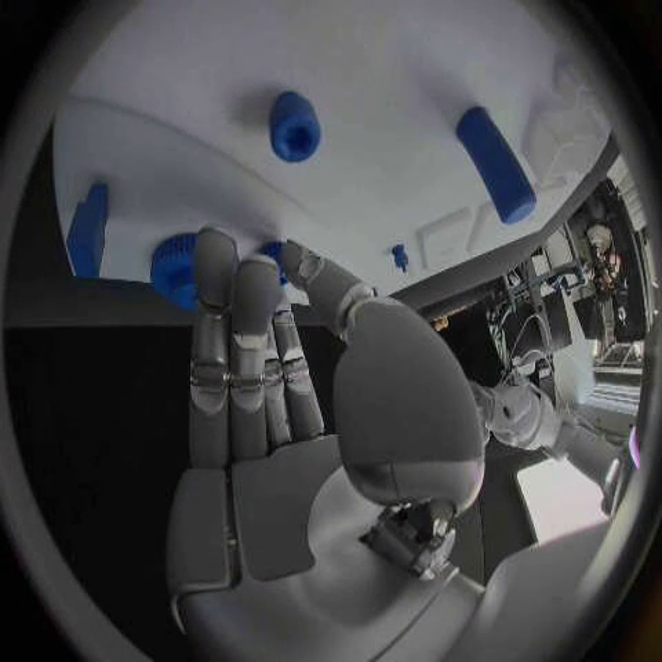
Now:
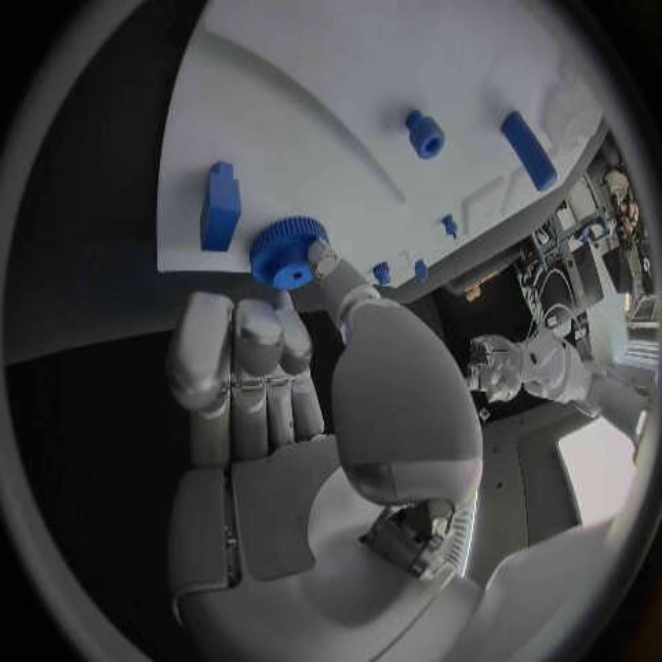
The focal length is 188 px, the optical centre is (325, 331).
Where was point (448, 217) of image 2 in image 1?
[399, 246]
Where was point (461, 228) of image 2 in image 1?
[418, 261]
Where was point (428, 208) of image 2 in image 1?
[372, 236]
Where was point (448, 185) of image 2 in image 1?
[393, 208]
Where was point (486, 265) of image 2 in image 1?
[455, 300]
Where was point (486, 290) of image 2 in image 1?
[453, 323]
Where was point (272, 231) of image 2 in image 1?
[167, 246]
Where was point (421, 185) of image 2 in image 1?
[352, 204]
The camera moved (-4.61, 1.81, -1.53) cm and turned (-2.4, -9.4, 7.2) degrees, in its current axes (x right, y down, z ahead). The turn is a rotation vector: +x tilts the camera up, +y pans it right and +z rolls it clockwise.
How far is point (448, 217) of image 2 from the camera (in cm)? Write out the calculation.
Match in image 1: (399, 246)
Lens distortion: too large to triangulate
Estimated depth ≈ 16.0 cm
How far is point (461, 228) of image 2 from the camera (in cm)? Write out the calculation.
Match in image 1: (418, 261)
Lens distortion: too large to triangulate
Estimated depth ≈ 20.0 cm
